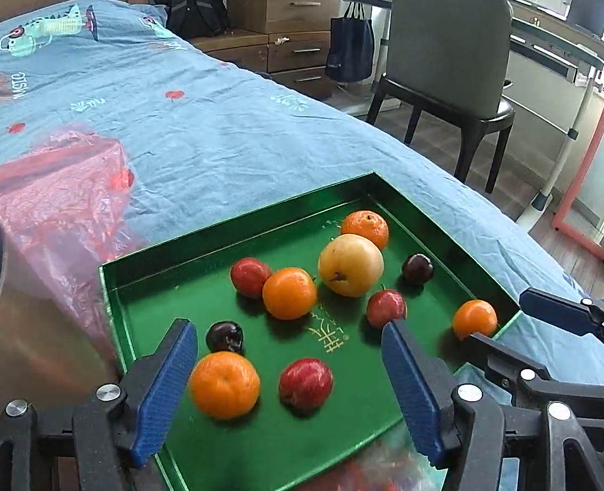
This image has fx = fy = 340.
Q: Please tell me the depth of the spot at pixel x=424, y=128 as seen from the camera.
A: About 1726 millimeters
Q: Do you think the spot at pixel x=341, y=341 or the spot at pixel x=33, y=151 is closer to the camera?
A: The spot at pixel x=341, y=341
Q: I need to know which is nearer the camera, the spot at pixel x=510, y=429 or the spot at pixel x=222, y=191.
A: The spot at pixel x=510, y=429
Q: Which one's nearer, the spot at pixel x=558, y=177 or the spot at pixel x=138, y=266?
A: The spot at pixel x=138, y=266
